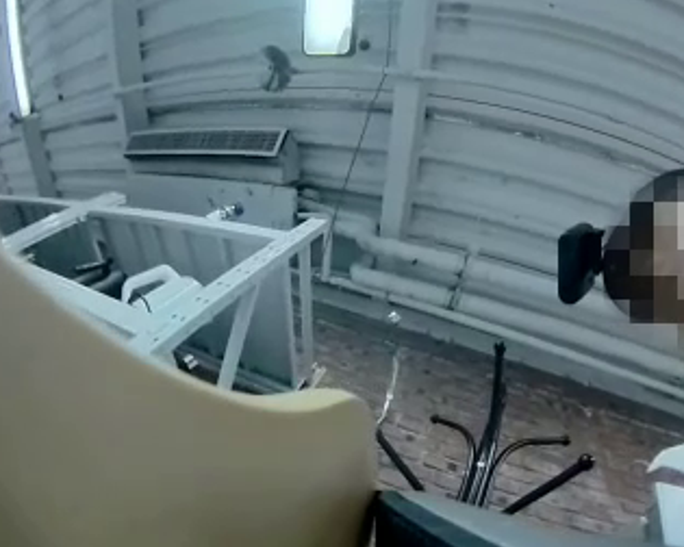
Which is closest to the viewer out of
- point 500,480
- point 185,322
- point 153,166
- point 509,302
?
point 185,322

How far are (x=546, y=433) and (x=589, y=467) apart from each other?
0.982m

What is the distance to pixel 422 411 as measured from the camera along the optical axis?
117.4 centimetres

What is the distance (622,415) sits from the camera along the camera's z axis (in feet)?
3.750

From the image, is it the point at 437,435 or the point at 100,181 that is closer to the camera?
the point at 437,435

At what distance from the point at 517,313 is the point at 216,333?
124.5 centimetres

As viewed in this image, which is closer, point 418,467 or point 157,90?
point 418,467

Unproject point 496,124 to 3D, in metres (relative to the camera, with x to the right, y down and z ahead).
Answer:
(0.702, -0.704, 1.418)

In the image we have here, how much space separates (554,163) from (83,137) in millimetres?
3616

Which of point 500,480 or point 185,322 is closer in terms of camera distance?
point 185,322

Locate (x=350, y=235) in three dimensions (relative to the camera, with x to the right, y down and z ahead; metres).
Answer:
(0.041, -0.181, 1.564)

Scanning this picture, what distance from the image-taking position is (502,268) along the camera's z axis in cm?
129.3

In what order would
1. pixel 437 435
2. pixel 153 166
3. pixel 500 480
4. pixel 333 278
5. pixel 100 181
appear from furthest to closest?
pixel 100 181 → pixel 153 166 → pixel 333 278 → pixel 437 435 → pixel 500 480

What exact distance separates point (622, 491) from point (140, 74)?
11.599ft

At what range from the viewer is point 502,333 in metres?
1.339

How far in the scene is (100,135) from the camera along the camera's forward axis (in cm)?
243.0

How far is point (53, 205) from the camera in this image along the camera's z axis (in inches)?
48.73

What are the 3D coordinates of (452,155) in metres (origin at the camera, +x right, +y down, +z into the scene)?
(0.533, -0.585, 1.552)

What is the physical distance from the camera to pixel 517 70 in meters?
1.278

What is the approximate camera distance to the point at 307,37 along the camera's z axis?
1.192 metres

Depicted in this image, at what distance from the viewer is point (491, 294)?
1395 millimetres

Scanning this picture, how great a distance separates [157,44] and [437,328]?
2543 millimetres

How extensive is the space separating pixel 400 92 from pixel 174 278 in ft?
3.823
